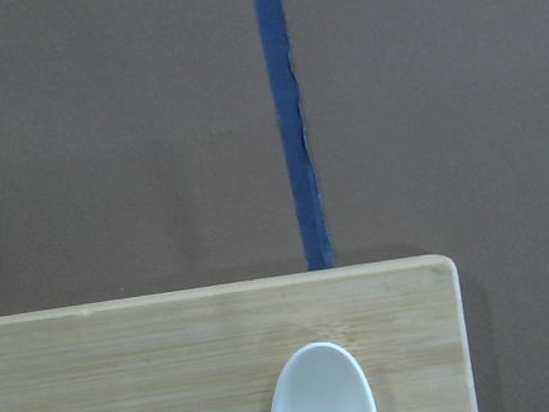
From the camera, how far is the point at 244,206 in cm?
20.5

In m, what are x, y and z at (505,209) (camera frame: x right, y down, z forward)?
(0.081, 0.001, 0.206)

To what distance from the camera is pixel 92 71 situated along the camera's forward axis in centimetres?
20.8

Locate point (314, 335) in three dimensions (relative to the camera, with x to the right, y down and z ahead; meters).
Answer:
(0.013, 0.042, 0.186)

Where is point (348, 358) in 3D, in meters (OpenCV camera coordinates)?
(0.023, 0.047, 0.177)

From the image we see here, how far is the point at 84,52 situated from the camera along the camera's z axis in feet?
0.685

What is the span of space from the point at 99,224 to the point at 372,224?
0.094m

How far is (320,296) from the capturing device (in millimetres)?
187

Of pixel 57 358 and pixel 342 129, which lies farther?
pixel 342 129

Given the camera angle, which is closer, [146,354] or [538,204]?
[146,354]

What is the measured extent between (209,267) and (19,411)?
0.246 feet

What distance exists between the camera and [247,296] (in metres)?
0.187

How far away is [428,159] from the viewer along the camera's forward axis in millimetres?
207

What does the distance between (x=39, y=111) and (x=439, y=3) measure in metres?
0.145

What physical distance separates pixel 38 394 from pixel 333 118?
0.437ft

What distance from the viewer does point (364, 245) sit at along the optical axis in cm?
20.4

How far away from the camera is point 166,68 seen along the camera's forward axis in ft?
0.684

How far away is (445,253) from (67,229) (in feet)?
0.430

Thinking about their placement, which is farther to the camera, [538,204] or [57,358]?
[538,204]

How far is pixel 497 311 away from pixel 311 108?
97 millimetres

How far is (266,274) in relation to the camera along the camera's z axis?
0.666 ft
